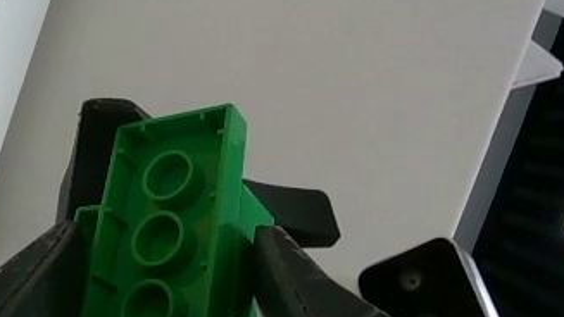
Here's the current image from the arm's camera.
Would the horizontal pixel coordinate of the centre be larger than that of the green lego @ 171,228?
yes
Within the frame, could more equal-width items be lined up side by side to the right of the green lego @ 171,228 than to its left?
yes
